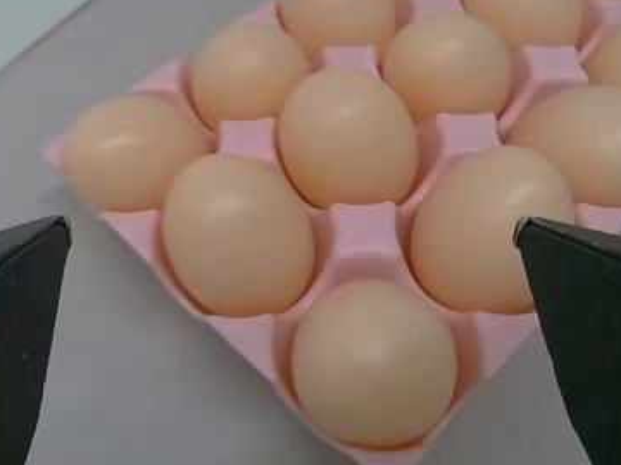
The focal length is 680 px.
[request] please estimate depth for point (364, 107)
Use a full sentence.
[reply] From where the picture was taken, point (364, 107) is about 7.2 in away.
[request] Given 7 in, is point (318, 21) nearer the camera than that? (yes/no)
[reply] no
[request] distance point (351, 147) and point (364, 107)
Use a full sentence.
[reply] The vector from point (351, 147) to point (364, 107) has a length of 0.5 in.
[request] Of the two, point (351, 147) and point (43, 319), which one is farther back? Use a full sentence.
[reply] Out of point (351, 147) and point (43, 319), the one further from the camera is point (351, 147).
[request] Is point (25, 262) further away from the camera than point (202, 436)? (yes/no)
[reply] no
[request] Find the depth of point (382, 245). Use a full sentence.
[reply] Point (382, 245) appears at a camera distance of 6.9 in.
